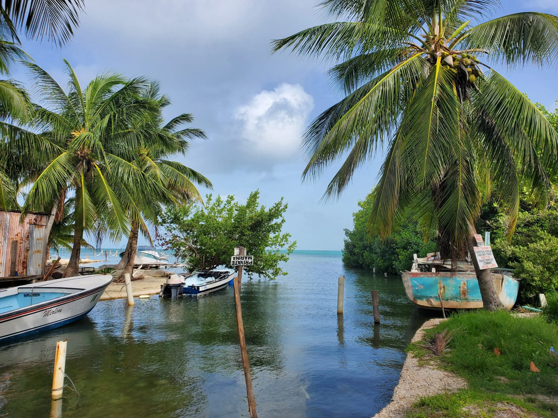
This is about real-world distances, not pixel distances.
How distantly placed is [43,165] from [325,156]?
1470 cm

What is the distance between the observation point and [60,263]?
31.5 meters

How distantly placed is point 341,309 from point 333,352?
5717 mm

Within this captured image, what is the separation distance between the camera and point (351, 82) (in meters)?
11.1

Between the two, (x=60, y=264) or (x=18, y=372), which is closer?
(x=18, y=372)

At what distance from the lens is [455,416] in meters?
4.89

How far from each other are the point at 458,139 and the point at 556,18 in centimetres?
355

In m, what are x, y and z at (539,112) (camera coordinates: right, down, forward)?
(5.84, -2.16, 8.11)

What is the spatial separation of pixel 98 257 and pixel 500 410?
80603 millimetres

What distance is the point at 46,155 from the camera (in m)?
15.9

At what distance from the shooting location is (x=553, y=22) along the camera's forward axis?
807cm

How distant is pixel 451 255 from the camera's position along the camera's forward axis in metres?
9.45

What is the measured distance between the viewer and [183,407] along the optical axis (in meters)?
7.15

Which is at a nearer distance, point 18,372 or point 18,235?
point 18,372

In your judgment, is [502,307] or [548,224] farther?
[548,224]

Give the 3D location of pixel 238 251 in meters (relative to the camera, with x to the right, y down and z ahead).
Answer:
(-0.95, 0.99, 8.44)

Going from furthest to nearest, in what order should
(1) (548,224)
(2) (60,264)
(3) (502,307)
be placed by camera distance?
(2) (60,264) → (1) (548,224) → (3) (502,307)

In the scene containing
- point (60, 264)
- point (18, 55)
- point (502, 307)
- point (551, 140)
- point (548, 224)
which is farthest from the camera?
point (60, 264)

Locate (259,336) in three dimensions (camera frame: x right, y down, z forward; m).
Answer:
(-0.70, 4.54, 12.87)

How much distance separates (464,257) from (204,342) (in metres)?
8.28

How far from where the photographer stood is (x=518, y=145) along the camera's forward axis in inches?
330

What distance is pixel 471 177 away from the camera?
8.15m

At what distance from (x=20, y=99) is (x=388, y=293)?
22724 millimetres
